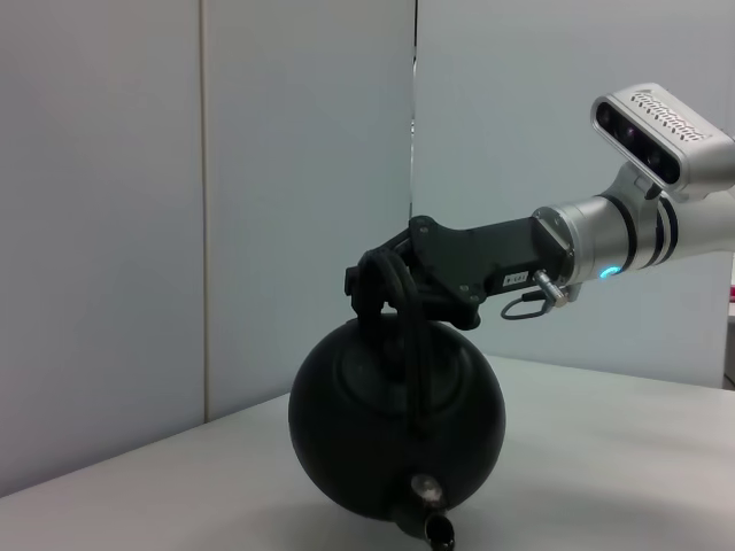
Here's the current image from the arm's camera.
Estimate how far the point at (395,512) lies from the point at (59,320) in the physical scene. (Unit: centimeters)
They're about 31.1 cm apart.
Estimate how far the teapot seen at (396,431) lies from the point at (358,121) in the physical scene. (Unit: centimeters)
They're about 56.6 cm apart.
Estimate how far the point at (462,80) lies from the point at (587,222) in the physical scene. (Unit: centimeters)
They're about 55.1 cm apart.
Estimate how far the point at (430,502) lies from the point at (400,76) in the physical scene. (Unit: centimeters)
They're about 70.9 cm apart.
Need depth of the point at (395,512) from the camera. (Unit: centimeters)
It's roughly 36.1 cm from the lens.
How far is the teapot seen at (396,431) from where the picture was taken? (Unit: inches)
I'd estimate 14.5 in.
